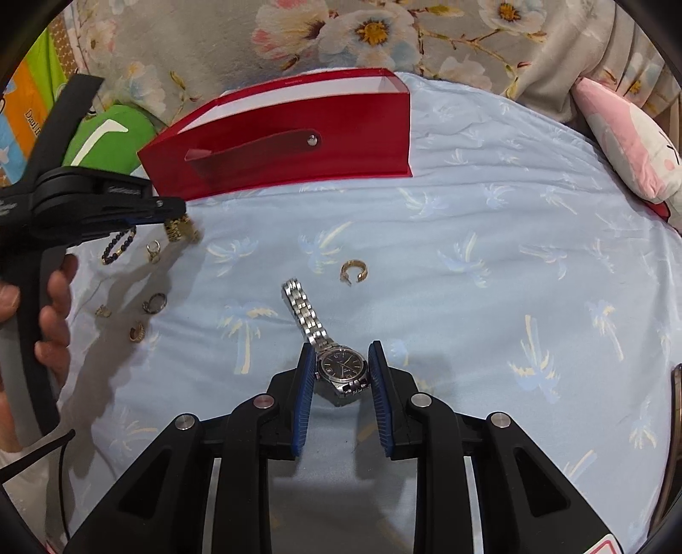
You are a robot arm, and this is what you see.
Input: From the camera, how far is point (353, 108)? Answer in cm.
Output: 20.1 centimeters
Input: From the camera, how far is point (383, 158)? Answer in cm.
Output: 24.4 centimeters
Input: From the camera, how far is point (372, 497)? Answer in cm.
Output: 9.2 centimeters
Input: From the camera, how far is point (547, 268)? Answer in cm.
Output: 16.0 centimeters
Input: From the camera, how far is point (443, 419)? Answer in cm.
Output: 6.5 centimeters
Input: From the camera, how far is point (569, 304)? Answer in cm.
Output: 13.8 centimeters
